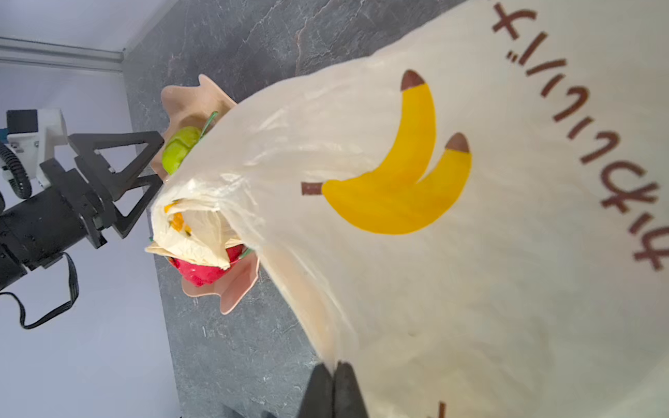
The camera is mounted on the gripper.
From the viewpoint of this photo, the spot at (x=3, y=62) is 0.570 m away.
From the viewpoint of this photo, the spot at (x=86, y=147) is 0.314 m away.
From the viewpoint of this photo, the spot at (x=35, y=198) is 0.319 m away.
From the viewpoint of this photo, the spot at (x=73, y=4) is 0.506 m away.
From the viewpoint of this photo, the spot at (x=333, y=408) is 0.079 m away.
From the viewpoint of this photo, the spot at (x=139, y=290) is 0.712 m away.
